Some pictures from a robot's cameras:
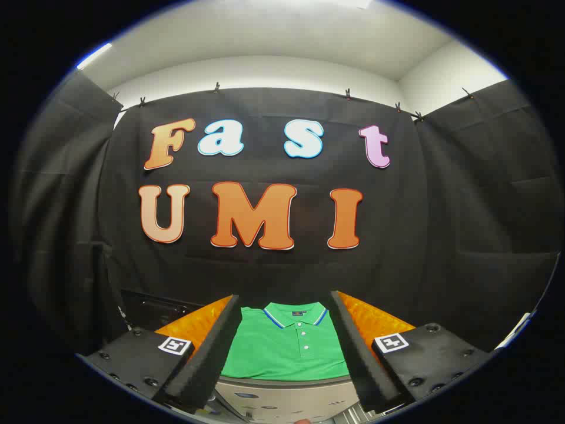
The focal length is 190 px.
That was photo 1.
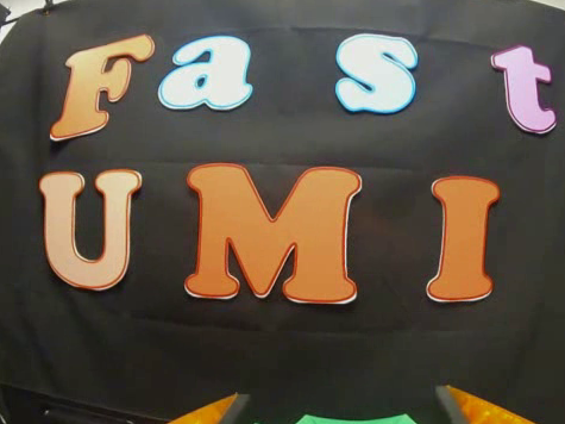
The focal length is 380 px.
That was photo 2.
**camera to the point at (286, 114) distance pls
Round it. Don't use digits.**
Thirty-four inches

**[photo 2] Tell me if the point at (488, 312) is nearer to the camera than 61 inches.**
Yes

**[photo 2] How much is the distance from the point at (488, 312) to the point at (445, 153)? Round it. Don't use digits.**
Eighteen inches

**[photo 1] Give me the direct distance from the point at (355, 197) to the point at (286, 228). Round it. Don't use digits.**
Fifteen inches

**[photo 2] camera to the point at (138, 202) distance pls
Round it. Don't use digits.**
Thirty-four inches

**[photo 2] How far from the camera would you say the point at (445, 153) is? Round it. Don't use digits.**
Thirty-two inches

